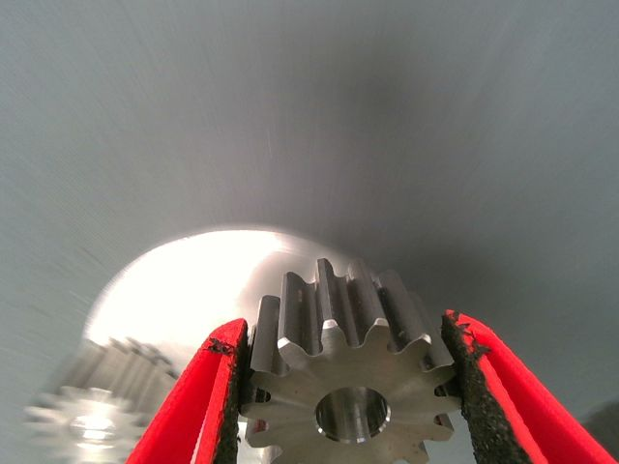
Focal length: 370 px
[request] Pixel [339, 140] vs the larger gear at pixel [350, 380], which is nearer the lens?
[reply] the larger gear at pixel [350, 380]
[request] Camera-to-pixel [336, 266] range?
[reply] 14.4 cm
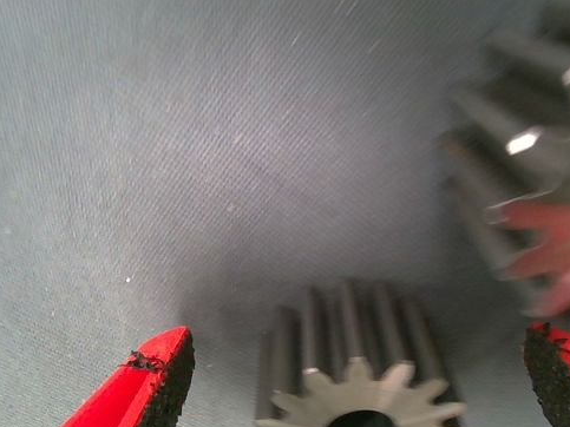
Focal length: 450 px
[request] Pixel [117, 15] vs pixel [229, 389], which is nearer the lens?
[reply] pixel [117, 15]
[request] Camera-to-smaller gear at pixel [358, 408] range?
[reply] 8.4 cm
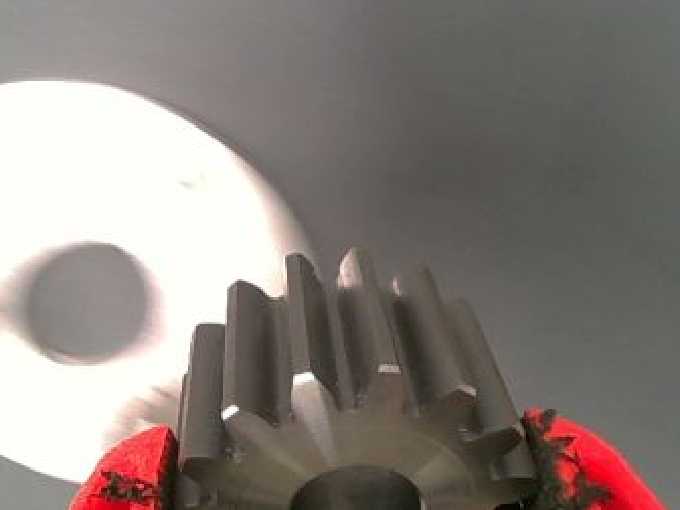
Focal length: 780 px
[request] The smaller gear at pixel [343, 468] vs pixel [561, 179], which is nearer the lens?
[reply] the smaller gear at pixel [343, 468]
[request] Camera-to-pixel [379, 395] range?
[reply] 8.2 cm
